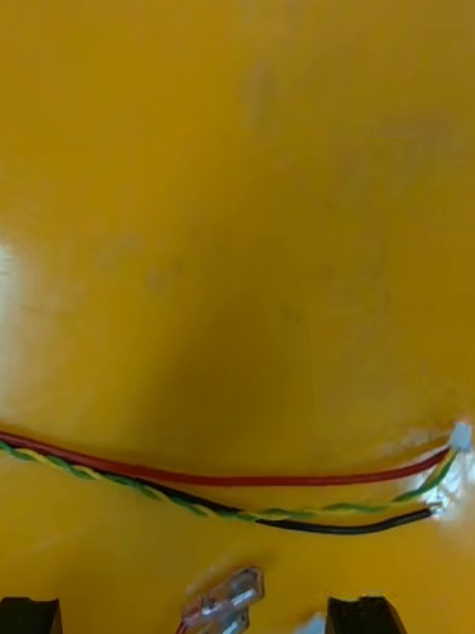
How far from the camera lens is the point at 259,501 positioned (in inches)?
5.05

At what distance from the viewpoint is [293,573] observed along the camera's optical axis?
0.449ft

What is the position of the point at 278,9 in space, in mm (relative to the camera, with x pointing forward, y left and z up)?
(91, -6, 47)

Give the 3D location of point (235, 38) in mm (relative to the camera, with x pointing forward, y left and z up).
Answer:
(93, 0, 43)

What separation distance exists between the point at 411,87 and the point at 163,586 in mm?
118

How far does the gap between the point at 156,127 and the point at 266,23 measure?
0.02m

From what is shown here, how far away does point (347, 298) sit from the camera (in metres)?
0.11

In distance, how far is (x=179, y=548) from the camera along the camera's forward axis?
133 millimetres

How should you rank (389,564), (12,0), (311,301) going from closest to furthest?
(12,0)
(311,301)
(389,564)

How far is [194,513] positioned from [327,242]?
66 millimetres

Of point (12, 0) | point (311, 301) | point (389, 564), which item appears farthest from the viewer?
point (389, 564)

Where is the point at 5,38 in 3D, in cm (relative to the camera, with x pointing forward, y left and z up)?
(9.1, 3.7, 4.4)

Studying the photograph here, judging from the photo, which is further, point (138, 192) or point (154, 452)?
point (154, 452)

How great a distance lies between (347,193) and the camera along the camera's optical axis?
0.337ft

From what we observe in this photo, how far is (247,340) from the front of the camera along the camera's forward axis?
0.11m

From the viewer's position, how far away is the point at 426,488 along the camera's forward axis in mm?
128

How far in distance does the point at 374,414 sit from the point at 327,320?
0.02 metres

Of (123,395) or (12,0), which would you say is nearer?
(12,0)

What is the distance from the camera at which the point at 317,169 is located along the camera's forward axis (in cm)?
10.1

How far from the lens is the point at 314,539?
0.436 feet

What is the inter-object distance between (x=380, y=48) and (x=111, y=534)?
0.364 feet

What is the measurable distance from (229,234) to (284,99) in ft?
0.08
